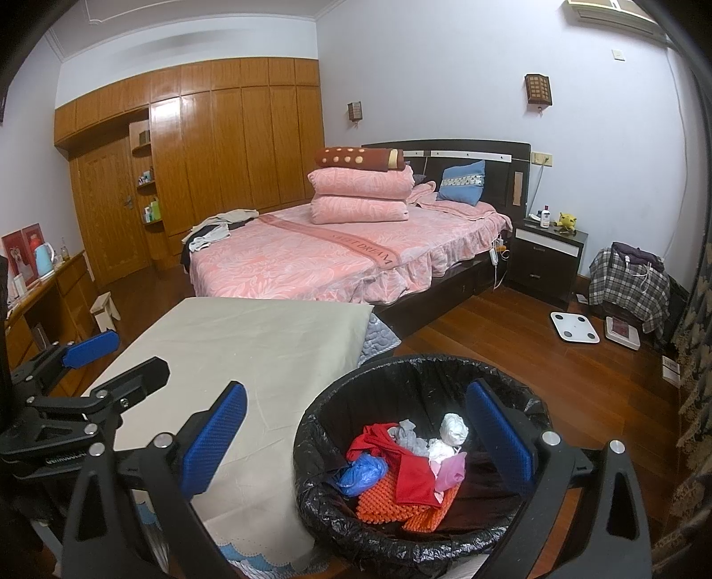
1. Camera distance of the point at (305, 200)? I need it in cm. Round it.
362 cm.
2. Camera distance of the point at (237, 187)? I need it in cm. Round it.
296 cm.
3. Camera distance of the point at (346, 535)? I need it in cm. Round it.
20 cm.
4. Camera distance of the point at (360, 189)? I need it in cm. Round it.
147 cm.
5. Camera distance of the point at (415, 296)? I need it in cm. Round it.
123 cm.
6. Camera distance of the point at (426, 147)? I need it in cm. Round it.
218 cm.
